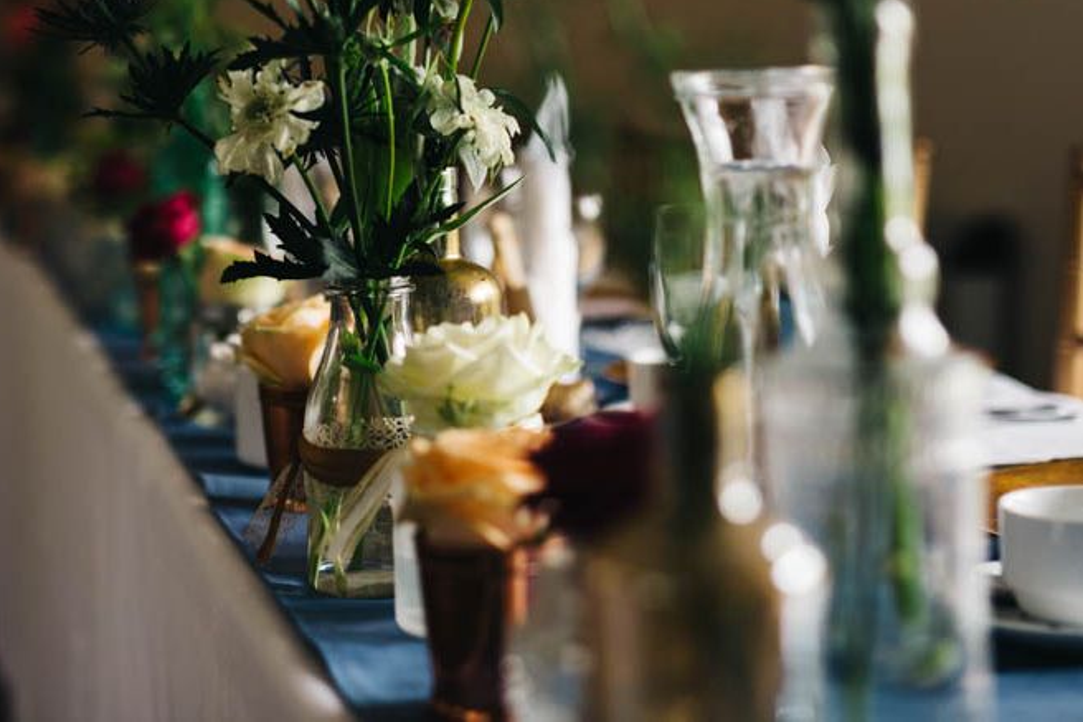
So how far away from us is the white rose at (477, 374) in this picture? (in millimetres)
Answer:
About 1220 mm.
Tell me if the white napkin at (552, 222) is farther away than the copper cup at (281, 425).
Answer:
Yes.
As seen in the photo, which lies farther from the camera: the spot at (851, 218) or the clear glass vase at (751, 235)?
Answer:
The clear glass vase at (751, 235).
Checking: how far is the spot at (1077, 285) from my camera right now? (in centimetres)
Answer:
About 204.4 cm.
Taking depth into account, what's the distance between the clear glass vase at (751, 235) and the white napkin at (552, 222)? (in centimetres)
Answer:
About 62.2 cm.
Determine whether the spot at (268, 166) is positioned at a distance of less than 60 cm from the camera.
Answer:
No.
